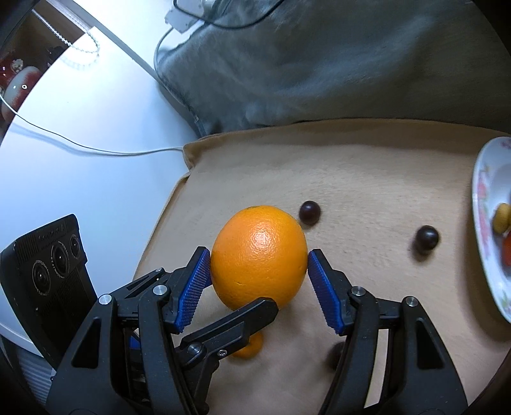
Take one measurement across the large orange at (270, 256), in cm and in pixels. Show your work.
Actual span ≈ 5.8 cm
Edge pixels: (210, 258), (307, 255)
Span in pixels = √((307 - 210)² + (258 - 255)²) = 97 px
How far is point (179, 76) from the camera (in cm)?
25.9
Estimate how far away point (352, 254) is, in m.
0.153
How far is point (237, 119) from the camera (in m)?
0.306
